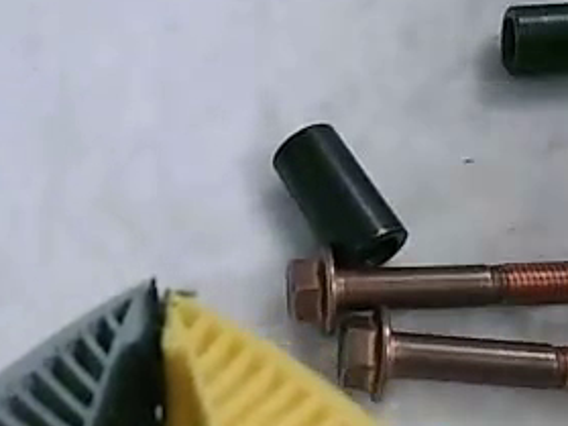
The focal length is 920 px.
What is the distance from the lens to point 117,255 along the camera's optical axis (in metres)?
0.221

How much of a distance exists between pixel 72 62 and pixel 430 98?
98mm

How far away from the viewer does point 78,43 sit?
25.3 cm

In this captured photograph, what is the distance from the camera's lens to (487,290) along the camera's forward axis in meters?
0.207

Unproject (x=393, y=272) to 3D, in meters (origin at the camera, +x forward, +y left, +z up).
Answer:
(0.207, -0.024, -0.013)

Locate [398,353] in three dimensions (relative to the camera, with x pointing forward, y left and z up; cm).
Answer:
(19.9, -2.4, -3.0)

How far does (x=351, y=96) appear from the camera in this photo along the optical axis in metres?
0.240

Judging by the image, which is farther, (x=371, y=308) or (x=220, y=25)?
(x=220, y=25)

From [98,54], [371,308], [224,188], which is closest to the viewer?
[371,308]

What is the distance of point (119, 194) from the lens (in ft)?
0.751

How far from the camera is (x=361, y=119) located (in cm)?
23.7

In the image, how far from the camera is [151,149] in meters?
0.235

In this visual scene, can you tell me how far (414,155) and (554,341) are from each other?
0.181 ft

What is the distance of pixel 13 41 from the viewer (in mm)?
254

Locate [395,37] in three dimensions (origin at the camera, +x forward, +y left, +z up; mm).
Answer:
(249, -30, 48)

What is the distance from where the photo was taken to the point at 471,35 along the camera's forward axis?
24.8cm

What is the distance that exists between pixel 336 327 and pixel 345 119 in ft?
0.192

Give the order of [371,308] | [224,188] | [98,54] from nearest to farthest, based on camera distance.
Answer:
[371,308], [224,188], [98,54]

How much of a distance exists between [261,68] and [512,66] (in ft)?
0.212

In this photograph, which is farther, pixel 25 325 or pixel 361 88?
pixel 361 88

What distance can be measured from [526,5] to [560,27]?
1.1 cm

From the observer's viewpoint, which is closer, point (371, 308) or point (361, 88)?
point (371, 308)

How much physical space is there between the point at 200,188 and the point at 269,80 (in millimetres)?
37
